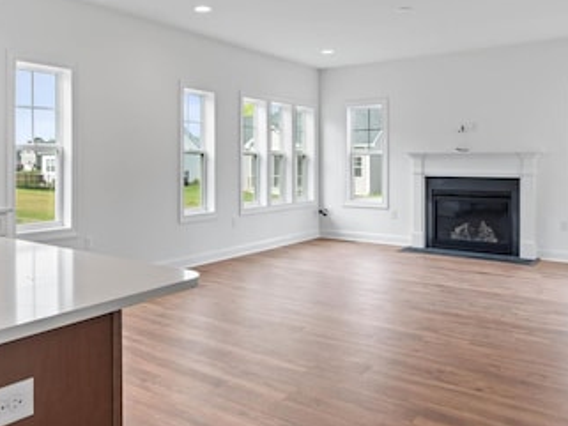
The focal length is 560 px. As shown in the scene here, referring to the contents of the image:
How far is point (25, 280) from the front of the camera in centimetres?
155

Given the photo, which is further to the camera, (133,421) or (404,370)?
(404,370)

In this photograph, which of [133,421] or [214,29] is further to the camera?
[214,29]

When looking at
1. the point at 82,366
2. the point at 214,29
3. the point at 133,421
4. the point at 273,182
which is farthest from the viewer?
the point at 273,182

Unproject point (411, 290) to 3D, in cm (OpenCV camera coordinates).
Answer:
(118, 73, 571)

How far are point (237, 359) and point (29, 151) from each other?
262cm

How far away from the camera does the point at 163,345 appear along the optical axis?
383cm

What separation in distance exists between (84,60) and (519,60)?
5.51 m

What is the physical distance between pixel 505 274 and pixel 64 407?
6.01 m

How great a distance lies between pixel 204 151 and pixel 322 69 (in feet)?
10.2

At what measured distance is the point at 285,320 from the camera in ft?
14.8

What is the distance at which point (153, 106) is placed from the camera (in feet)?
19.1

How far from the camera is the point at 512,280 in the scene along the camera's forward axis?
6351mm

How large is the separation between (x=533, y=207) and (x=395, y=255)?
5.75 ft

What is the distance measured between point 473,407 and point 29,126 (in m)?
3.91

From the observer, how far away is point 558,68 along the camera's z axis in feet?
24.1

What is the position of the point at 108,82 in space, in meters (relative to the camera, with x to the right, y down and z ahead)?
(-1.72, -1.28, 5.25)

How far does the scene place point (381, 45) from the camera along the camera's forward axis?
727 cm

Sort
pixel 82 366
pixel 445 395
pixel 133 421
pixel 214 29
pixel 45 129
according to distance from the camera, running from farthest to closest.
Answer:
1. pixel 214 29
2. pixel 45 129
3. pixel 445 395
4. pixel 133 421
5. pixel 82 366

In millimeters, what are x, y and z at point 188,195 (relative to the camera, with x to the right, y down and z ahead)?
(-1155, -217, 6620)

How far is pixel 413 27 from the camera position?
6358mm

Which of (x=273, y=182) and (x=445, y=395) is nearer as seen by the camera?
(x=445, y=395)

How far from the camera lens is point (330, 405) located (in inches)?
119
